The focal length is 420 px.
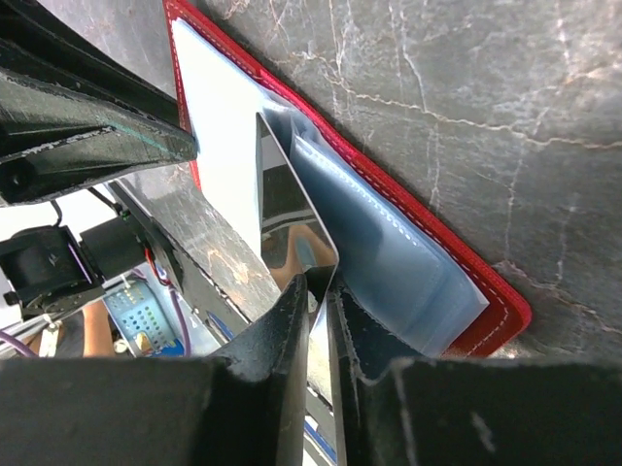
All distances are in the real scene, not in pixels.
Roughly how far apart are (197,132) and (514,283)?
0.474ft

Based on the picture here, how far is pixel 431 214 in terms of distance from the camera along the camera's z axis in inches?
4.02

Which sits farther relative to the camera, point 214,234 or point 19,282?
point 19,282

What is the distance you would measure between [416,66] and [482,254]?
0.04 m

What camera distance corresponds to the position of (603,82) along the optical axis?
60 millimetres

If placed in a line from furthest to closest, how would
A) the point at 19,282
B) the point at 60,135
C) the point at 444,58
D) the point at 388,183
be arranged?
the point at 19,282, the point at 60,135, the point at 388,183, the point at 444,58

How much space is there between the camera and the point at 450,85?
0.08 metres

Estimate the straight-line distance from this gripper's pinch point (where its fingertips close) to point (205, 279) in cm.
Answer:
24.0

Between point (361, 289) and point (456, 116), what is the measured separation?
67 mm

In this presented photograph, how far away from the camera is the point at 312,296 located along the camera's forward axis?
14.4 cm

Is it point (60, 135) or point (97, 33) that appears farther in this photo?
point (97, 33)

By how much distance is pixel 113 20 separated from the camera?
0.24 meters

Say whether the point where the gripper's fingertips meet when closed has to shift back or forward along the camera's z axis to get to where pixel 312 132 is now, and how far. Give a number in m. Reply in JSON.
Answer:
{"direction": "back", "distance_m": 0.026}

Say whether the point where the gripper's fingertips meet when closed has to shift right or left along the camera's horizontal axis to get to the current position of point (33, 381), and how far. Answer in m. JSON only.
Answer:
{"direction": "left", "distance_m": 0.025}

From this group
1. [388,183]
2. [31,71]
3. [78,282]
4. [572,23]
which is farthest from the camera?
[78,282]

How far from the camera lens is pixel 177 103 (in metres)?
0.19

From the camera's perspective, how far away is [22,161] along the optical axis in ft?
0.59

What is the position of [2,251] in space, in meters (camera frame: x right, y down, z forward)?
(-0.299, 0.018, 0.414)

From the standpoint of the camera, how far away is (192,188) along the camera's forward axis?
0.880ft

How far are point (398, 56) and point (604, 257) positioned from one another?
5.6cm

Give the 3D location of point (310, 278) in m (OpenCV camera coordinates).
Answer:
(0.000, 0.015, 0.143)

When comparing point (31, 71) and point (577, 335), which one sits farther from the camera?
point (31, 71)

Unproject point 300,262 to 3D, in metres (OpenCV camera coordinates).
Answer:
(-0.003, 0.010, 0.146)

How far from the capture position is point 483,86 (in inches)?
3.00

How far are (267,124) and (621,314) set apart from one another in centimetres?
10.0

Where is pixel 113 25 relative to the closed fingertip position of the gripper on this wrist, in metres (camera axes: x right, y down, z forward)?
(-0.117, -0.137, 0.095)

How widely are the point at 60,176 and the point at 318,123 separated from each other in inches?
5.19
